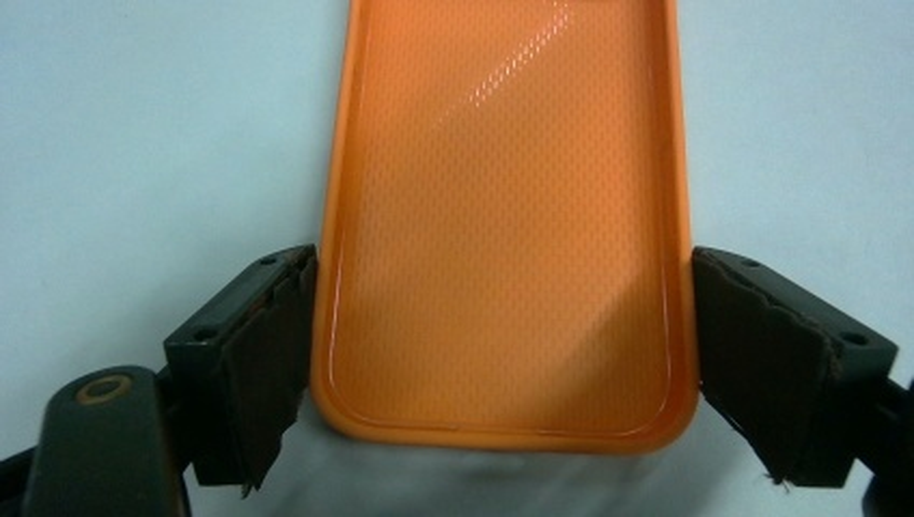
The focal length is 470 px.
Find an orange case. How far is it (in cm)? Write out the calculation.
Position in the image: (505, 319)
Edges: (324, 226), (686, 226)
Size in the image = 686 - 324 = 362 px
Physical size: about 7.0 cm
Depth = focal length * physical size / size in the image = 470 * 7.0 / 362 = 9.1 cm
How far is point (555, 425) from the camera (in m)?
0.09
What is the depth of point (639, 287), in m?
0.09
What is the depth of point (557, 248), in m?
0.09
